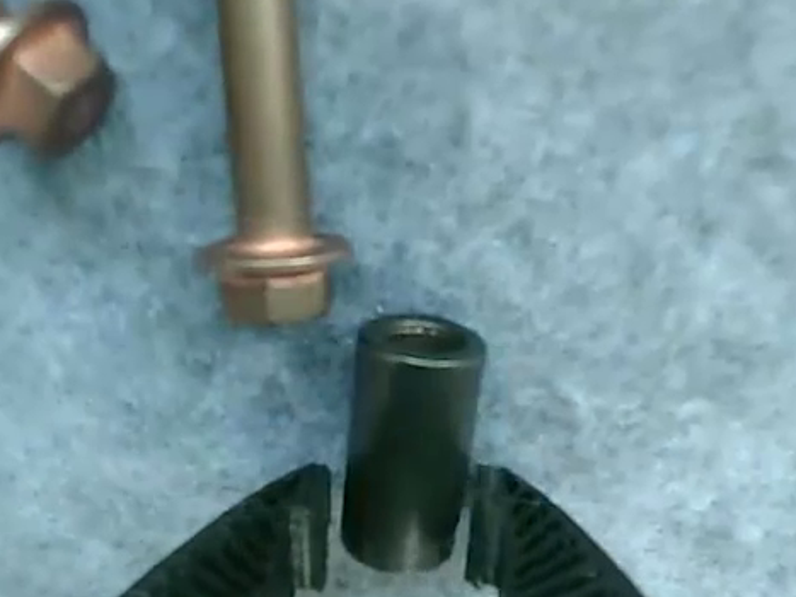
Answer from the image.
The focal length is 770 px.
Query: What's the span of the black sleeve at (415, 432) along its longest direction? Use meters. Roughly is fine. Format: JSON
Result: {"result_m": 0.04}
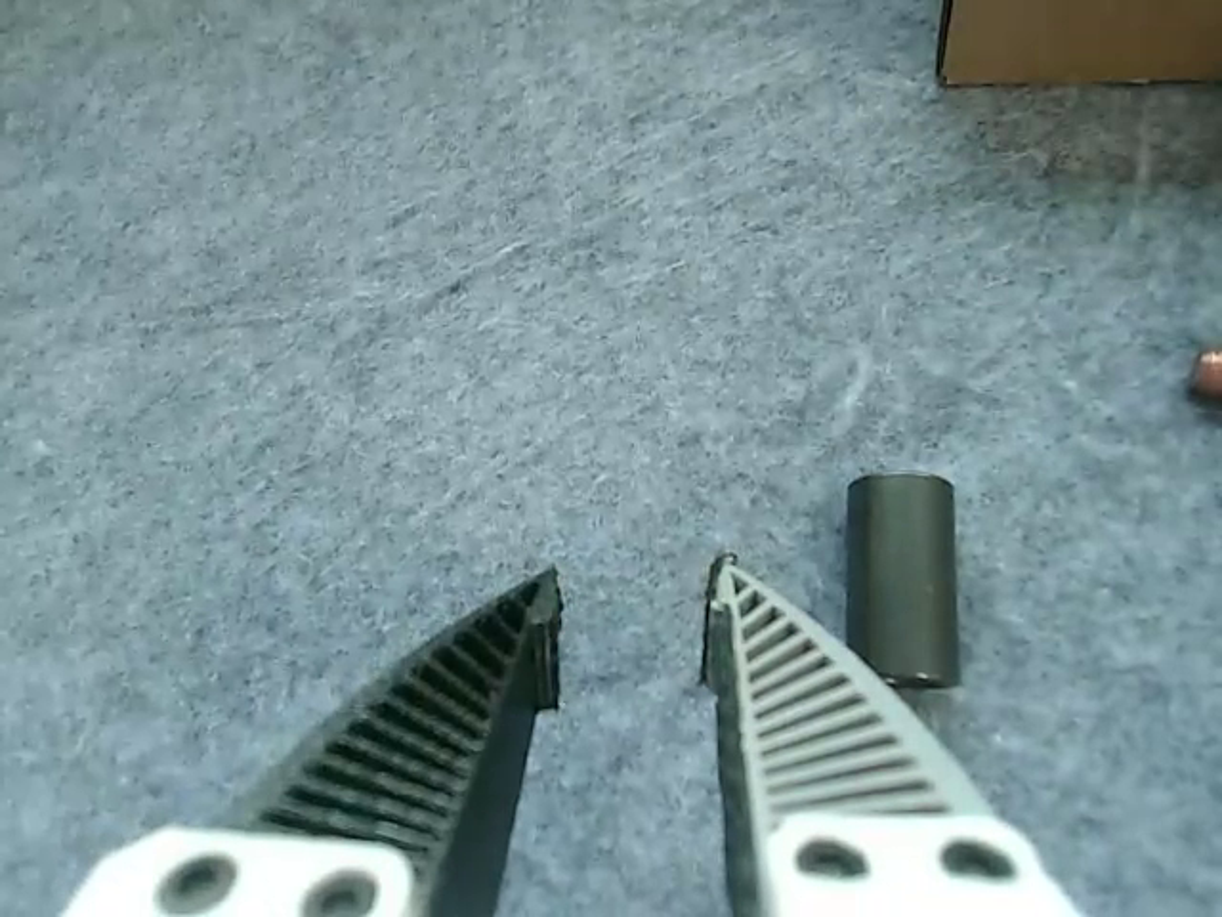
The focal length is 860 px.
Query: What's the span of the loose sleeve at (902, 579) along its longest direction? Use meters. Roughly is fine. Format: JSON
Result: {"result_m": 0.03}
